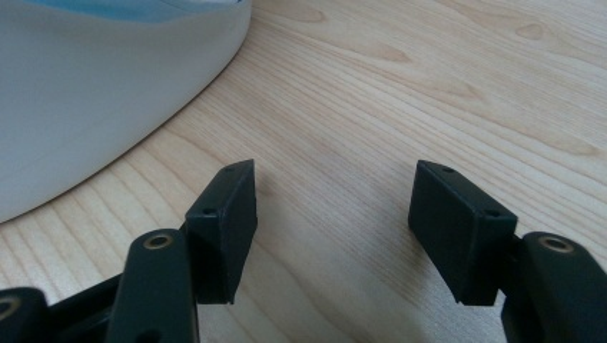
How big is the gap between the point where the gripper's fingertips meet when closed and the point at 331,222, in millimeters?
12

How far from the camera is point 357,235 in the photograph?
106 millimetres

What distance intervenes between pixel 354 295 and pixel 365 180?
1.62 inches

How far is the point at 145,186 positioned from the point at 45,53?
53 millimetres

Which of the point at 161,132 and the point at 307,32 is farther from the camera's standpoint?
the point at 307,32

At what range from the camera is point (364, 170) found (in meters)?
0.119

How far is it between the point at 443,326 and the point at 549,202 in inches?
2.44

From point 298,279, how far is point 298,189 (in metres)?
0.032

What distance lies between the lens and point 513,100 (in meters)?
0.135

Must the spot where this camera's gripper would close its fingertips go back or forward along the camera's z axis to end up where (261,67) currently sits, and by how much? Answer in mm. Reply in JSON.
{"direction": "forward", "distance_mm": 36}

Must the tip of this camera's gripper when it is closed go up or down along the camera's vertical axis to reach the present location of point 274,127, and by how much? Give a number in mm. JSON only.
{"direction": "up", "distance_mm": 25}

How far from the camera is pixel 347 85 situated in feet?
0.463

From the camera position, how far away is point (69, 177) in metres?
0.109

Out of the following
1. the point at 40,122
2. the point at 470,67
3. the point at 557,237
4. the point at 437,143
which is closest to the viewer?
the point at 557,237

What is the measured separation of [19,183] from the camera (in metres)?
0.097

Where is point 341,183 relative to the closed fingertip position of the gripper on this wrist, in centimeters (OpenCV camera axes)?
(0.6, -0.2, 0.4)

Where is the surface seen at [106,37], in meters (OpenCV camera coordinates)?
(-0.055, -0.037, 0.086)

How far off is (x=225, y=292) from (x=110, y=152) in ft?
0.258

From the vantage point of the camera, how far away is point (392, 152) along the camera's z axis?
123 mm

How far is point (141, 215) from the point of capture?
11.1 cm

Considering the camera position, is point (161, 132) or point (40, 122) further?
point (161, 132)

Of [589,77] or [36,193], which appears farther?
[589,77]

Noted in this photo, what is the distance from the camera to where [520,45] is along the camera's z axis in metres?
0.153

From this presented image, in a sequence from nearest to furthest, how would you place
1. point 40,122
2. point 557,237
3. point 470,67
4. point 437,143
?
1. point 557,237
2. point 40,122
3. point 437,143
4. point 470,67

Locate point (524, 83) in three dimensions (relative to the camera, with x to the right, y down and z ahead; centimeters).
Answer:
(10.1, -4.0, 14.0)

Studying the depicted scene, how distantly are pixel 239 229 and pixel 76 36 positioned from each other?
6.6 centimetres

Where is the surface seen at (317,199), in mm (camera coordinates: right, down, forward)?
(5, 10, 113)
